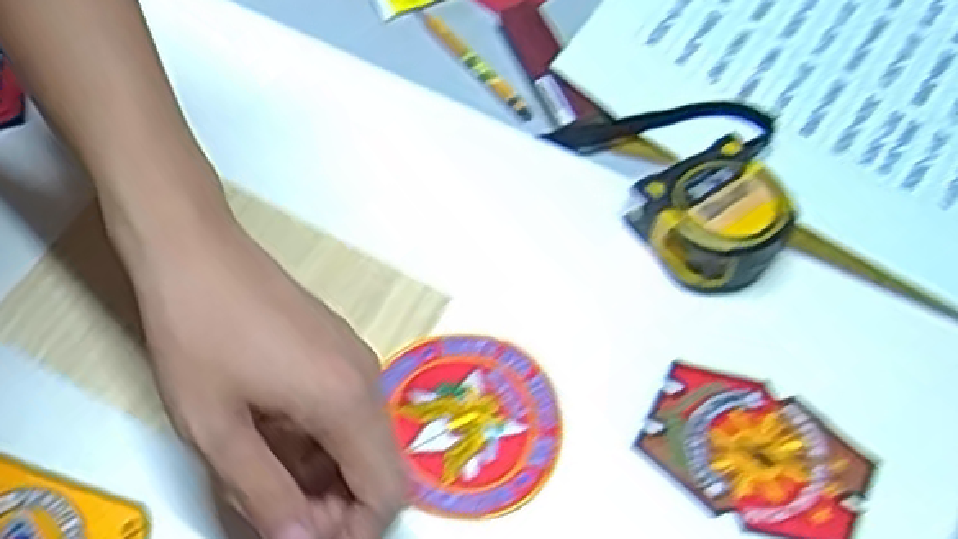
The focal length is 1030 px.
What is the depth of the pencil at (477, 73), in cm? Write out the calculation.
Edges: (422, 13), (532, 118)
Physical size across the line of sight ≈ 9.0 cm
Apparent size = √((532 - 422)² + (118 - 13)²) = 152 px
Distance = focal length × physical size / apparent size = 1030 × 9.0 / 152 = 61.0 cm
